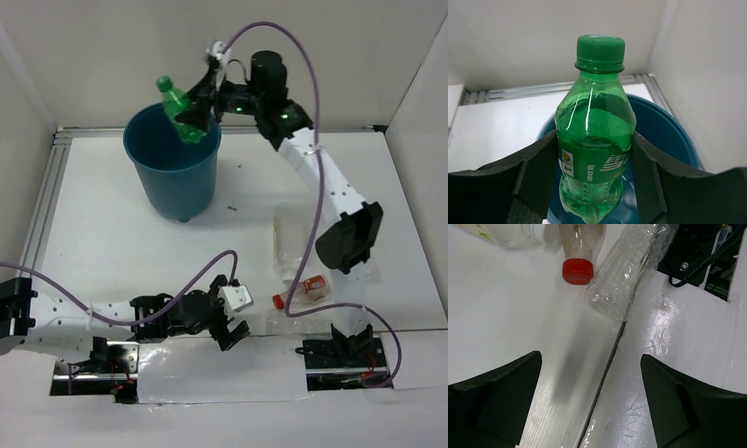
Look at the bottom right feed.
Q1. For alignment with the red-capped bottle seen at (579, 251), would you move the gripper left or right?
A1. The answer is left.

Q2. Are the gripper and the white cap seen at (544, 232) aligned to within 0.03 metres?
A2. nope

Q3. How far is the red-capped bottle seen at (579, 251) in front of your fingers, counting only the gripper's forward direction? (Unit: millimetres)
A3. About 144 millimetres.

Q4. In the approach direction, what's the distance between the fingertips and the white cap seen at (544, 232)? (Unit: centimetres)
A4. Approximately 15.1 centimetres.

